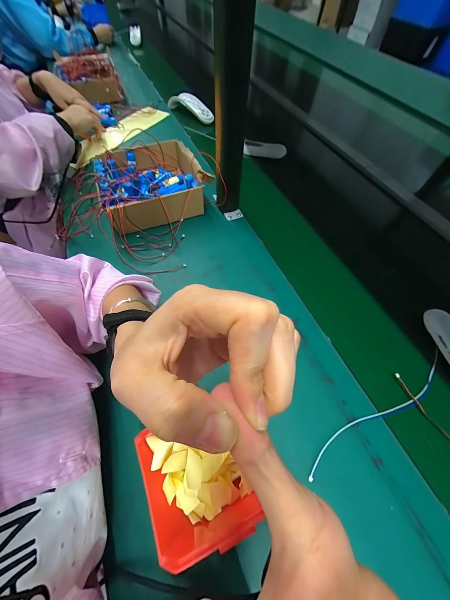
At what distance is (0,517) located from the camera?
0.16 m

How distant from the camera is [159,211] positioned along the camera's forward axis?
453mm

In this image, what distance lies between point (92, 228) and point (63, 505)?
445 millimetres

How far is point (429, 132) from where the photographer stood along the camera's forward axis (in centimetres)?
100.1

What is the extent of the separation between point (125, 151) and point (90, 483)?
1.968 feet

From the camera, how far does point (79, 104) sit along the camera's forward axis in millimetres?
583

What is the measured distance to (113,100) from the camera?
2.281 feet

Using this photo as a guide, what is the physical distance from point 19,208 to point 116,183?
0.41m

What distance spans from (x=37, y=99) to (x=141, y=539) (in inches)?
42.76

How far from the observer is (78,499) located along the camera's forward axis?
0.21m

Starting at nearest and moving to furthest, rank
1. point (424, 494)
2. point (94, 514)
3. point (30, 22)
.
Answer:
point (94, 514) < point (424, 494) < point (30, 22)

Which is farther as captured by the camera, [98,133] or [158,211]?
[98,133]

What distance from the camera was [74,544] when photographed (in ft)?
0.63

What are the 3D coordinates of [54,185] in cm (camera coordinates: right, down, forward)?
(-51.0, -34.5, 65.6)

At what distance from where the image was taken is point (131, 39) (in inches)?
38.07

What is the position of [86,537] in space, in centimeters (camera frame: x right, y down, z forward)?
(-12.9, 22.1, 20.3)

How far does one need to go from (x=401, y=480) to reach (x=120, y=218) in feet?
1.99

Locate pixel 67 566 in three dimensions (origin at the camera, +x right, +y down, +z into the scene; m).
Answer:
(-0.130, 0.219, 0.179)

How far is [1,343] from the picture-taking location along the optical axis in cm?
17.2

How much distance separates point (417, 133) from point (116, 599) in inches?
68.13

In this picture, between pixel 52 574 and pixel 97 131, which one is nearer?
pixel 52 574

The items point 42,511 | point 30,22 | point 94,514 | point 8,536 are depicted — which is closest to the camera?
point 8,536
